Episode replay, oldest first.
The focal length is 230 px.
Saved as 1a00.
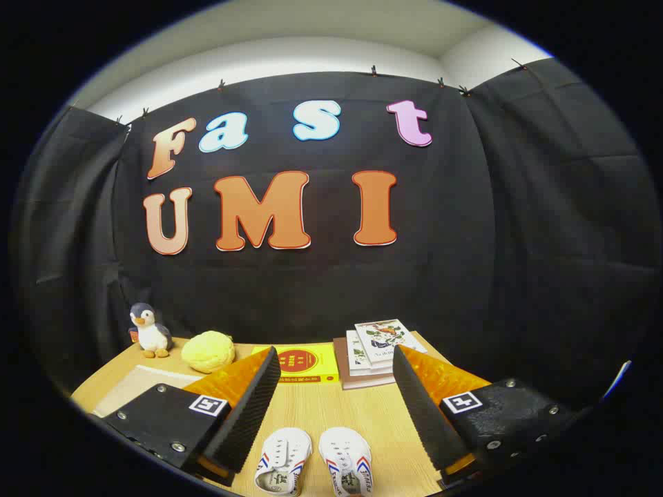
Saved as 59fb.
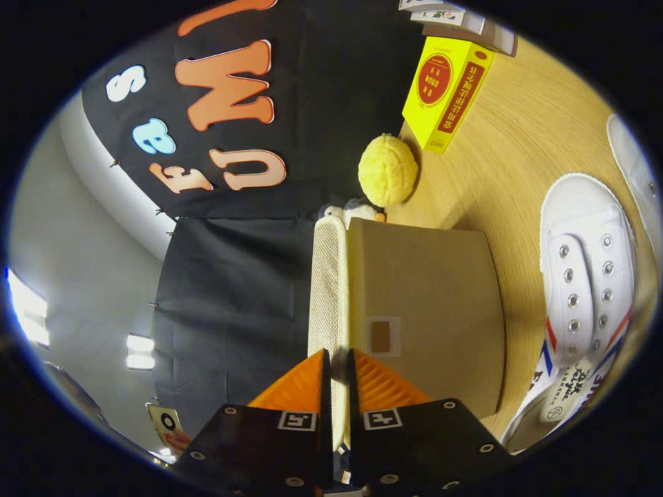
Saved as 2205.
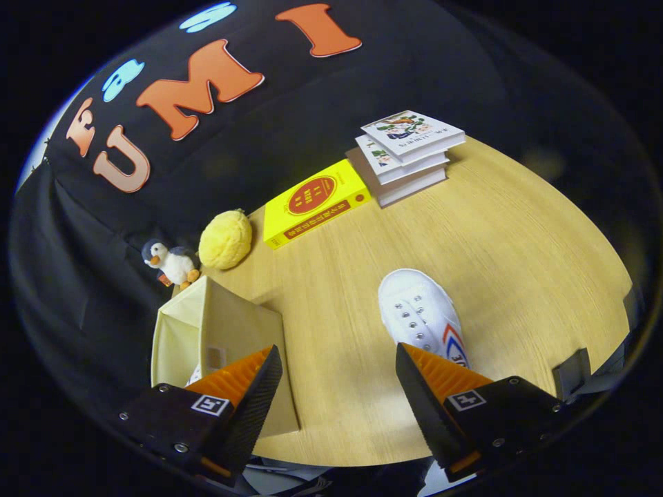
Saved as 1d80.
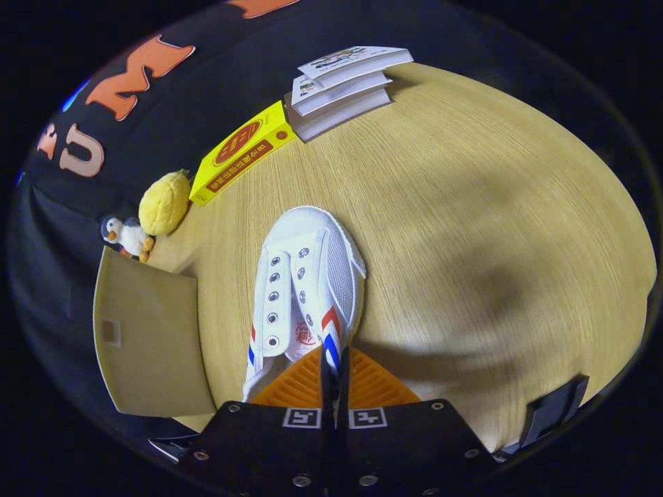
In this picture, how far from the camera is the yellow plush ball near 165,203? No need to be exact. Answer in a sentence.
The camera depth at the yellow plush ball near 165,203 is 40 cm.

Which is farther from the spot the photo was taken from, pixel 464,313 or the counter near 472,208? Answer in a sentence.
Comparing pixel 464,313 with the counter near 472,208, the object at greater depth is the counter near 472,208.

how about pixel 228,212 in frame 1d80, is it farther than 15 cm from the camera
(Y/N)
Y

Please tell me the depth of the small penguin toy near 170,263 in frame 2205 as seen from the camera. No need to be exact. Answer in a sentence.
The distance from the camera to the small penguin toy near 170,263 in frame 2205 comes out to 58 cm.

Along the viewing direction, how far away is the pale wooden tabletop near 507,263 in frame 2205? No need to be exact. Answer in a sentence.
The distance from the camera to the pale wooden tabletop near 507,263 in frame 2205 is 25 cm.

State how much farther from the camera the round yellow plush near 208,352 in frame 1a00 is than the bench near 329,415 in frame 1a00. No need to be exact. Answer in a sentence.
Seen from the camera, the round yellow plush near 208,352 in frame 1a00 lies further off than the bench near 329,415 in frame 1a00 by about 14 cm.

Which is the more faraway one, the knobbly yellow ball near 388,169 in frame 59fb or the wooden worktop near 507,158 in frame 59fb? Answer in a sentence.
Checking the knobbly yellow ball near 388,169 in frame 59fb against the wooden worktop near 507,158 in frame 59fb, the farther from the camera turns out to be the knobbly yellow ball.

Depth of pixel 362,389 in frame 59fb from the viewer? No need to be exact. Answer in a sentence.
The range from the camera to pixel 362,389 in frame 59fb is 9 cm.

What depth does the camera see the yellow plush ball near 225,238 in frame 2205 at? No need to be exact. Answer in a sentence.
The estimated depth of the yellow plush ball near 225,238 in frame 2205 from the camera is 50 cm.

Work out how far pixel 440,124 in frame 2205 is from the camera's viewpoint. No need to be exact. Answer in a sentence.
Measured from the camera, pixel 440,124 in frame 2205 is 37 cm away.

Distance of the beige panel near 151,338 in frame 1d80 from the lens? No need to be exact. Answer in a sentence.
The range from the camera to the beige panel near 151,338 in frame 1d80 is 19 cm.

